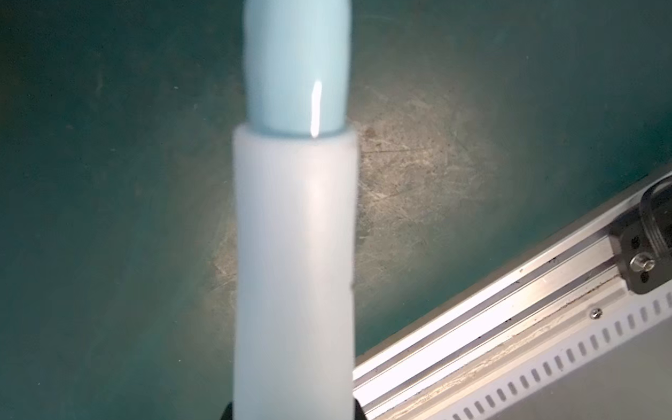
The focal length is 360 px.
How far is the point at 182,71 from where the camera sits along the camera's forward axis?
192 millimetres

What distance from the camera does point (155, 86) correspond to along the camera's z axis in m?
0.192

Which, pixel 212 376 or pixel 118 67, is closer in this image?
pixel 118 67

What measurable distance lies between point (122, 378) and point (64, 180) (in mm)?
159

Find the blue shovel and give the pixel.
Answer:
(295, 48)

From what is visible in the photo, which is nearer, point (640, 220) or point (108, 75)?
point (108, 75)

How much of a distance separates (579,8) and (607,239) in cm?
16.7

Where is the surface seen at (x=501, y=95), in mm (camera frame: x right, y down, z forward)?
(102, -68, 240)

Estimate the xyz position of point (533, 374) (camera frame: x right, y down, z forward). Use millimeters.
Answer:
(177, 140, 361)

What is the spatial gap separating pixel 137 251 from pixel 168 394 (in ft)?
0.424

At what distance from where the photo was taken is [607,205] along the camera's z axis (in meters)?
0.295

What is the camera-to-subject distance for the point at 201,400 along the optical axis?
0.976 ft

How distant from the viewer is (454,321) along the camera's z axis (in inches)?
12.30

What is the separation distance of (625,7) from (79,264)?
1.234 feet

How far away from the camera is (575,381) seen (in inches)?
14.77

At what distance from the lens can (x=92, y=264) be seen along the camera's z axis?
228mm

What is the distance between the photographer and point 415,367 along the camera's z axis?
1.070 ft

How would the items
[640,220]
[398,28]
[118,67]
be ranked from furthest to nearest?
[640,220] → [398,28] → [118,67]
